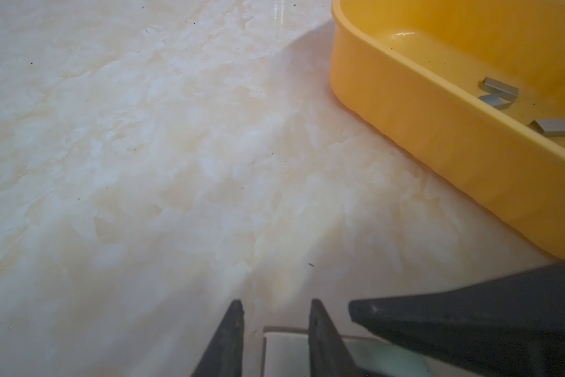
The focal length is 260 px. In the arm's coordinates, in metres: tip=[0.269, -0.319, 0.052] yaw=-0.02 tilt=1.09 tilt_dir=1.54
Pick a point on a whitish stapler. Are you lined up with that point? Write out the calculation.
Whitish stapler: pixel (286, 355)
Going straight down, the gripper lands at: (269, 329)
Offset right in the picture ≈ 0.009 m
Offset up in the picture ≈ -0.010 m
Picture right, in the arm's axes = (cos(yaw), sin(yaw)) = (cos(-0.02), sin(-0.02)) = (1.000, -0.020)
Picture up, in the arm's axes = (-sin(yaw), cos(yaw)) = (0.020, 1.000)
Move = offset right × picture right + offset up × picture up = 0.009 × (1.000, -0.020) + (-0.010) × (0.020, 1.000) = (0.009, -0.010) m
New position = tip + move = (0.269, -0.319) + (0.009, -0.010) = (0.278, -0.329) m
Distance to move = √(0.009² + (-0.010)²) = 0.013 m
Lined up (within 0.02 m)? 0.013 < 0.02, so yes
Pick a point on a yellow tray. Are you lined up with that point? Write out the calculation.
Yellow tray: pixel (433, 104)
Going straight down, the gripper lands at: (269, 329)
Offset right in the picture ≈ 0.094 m
Offset up in the picture ≈ 0.100 m
Picture right, in the arm's axes = (cos(yaw), sin(yaw)) = (cos(-0.02), sin(-0.02)) = (1.000, -0.020)
Picture up, in the arm's axes = (-sin(yaw), cos(yaw)) = (0.020, 1.000)
Move = offset right × picture right + offset up × picture up = 0.094 × (1.000, -0.020) + 0.100 × (0.020, 1.000) = (0.096, 0.098) m
New position = tip + move = (0.269, -0.319) + (0.096, 0.098) = (0.365, -0.221) m
Distance to move = √(0.096² + 0.098²) = 0.137 m
Lined up (within 0.02 m)? 0.137 ≥ 0.02, so no
